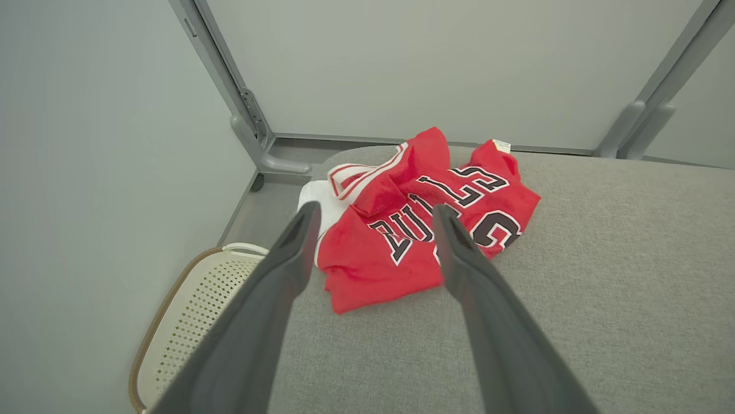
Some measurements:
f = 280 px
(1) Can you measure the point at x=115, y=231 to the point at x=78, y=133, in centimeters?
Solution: Roughly 16.4 cm.
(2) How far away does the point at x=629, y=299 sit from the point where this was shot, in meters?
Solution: Roughly 0.253 m.
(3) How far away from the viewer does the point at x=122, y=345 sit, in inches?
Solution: Roughly 18.7 in.
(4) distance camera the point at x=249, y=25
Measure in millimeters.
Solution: Roughly 620 mm.
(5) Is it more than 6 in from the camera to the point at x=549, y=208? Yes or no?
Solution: Yes.
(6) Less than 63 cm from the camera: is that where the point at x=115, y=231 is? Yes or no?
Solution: Yes.
